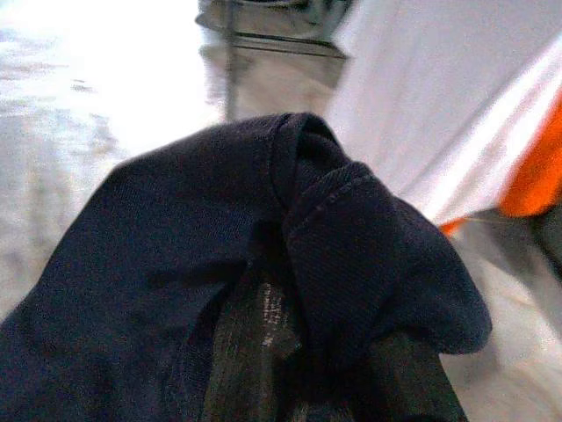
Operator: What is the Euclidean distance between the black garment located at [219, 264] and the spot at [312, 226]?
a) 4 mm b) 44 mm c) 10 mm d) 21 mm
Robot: b
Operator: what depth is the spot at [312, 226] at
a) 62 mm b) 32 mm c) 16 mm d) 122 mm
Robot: a
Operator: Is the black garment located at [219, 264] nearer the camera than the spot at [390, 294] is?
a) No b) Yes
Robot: a
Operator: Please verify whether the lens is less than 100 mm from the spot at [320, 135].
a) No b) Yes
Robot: b
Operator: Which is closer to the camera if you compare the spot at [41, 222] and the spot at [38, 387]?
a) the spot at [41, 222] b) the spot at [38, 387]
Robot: b
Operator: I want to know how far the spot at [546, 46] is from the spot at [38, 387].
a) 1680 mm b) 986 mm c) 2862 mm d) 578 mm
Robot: d
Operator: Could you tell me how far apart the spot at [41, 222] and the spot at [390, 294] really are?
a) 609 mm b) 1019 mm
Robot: b
